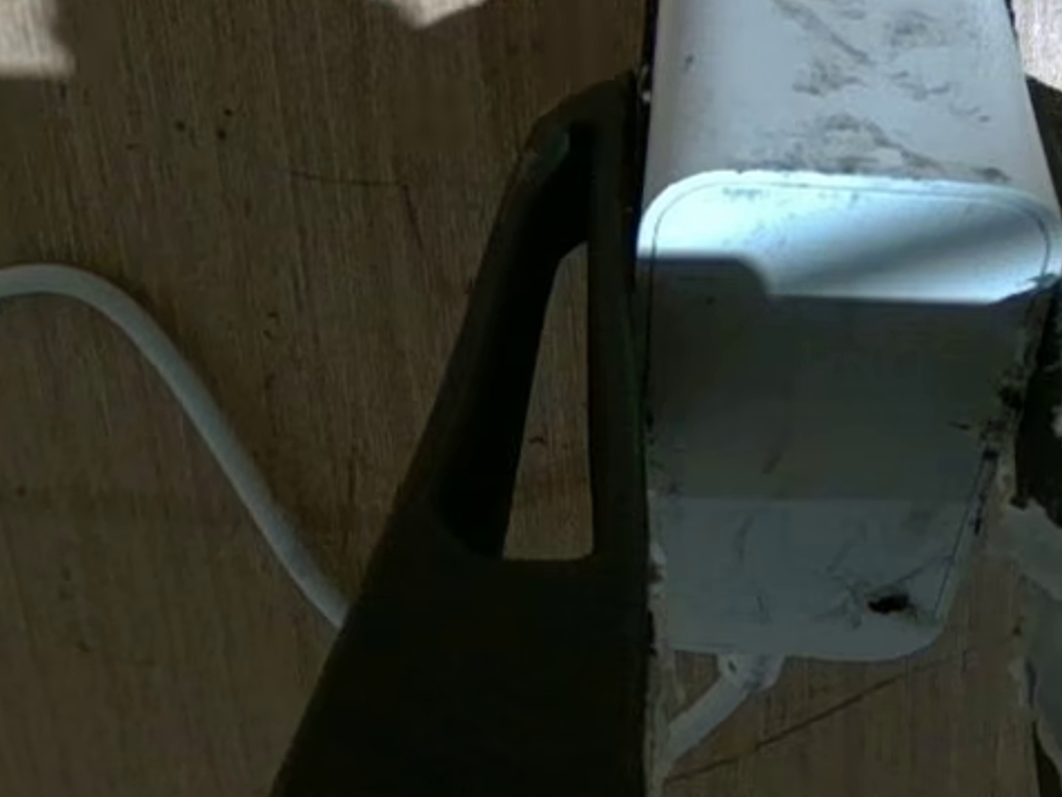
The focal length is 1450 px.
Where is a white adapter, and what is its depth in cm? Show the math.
Location: (849, 228)
Edge pixels: (640, 246), (1058, 274)
Span in pixels = √((1058 - 640)² + (274 - 246)²) = 419 px
Real span ≈ 2.9 cm
Distance from the camera = focal length × real span / span in pixels = 1450 × 2.9 / 419 = 10.0 cm
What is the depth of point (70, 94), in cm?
15.3
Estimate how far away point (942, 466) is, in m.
0.11
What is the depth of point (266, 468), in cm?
17.1
